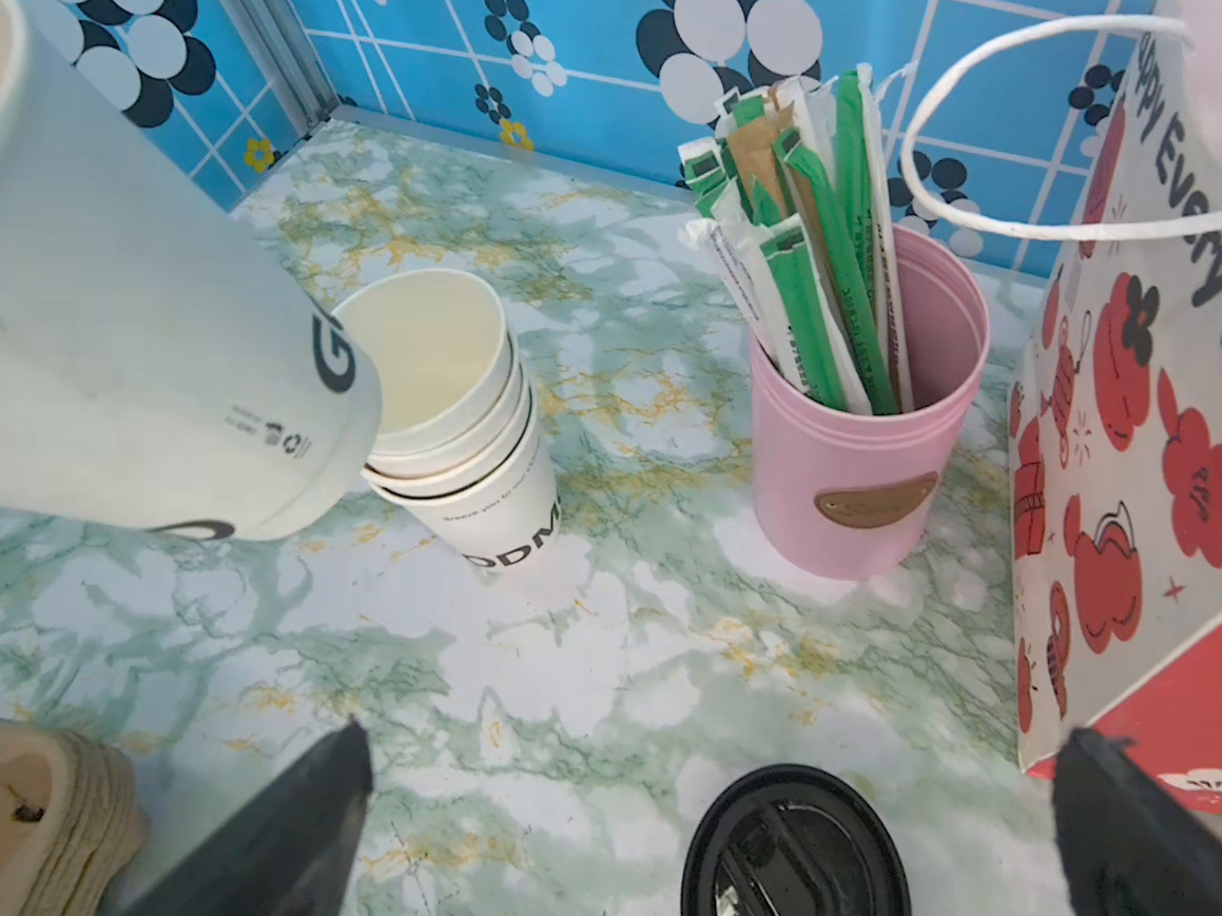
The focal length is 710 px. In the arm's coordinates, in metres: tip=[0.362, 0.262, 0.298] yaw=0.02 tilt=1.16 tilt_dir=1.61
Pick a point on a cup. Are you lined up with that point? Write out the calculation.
Cup: at (851, 471)
Going straight down, the gripper lands at: (738, 909)
Gap right in the image ≈ 0.056 m
Gap up in the image ≈ 0.138 m
Image right, in the arm's axes = (cos(yaw), sin(yaw)) = (cos(0.02), sin(0.02)) = (1.000, 0.020)
Image up, in the arm's axes = (-sin(yaw), cos(yaw)) = (-0.020, 1.000)
Move = gap right · image right + gap up · image up = 0.056 · (1.000, 0.020) + 0.138 · (-0.020, 1.000) = (0.053, 0.139) m
New position = tip + move = (0.362, 0.262) + (0.053, 0.139) = (0.415, 0.401) m
Length of the move = √(0.053² + 0.139²) = 0.149 m
Lined up (within 0.02 m)? 0.149 ≥ 0.02, so no
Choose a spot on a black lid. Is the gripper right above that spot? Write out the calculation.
Black lid: at (794, 893)
Going straight down, the gripper lands at: (738, 909)
Gap right in the image ≈ 0.022 m
Gap up in the image ≈ 0.005 m
Image right, in the arm's axes = (cos(yaw), sin(yaw)) = (cos(0.02), sin(0.02)) = (1.000, 0.020)
Image up, in the arm's axes = (-sin(yaw), cos(yaw)) = (-0.020, 1.000)
Move = gap right · image right + gap up · image up = 0.022 · (1.000, 0.020) + 0.005 · (-0.020, 1.000) = (0.022, 0.005) m
New position = tip + move = (0.362, 0.262) + (0.022, 0.005) = (0.384, 0.267) m
Length of the move = √(0.022² + 0.005²) = 0.023 m
Lined up (within 0.02 m)? 0.023 ≥ 0.02, so no
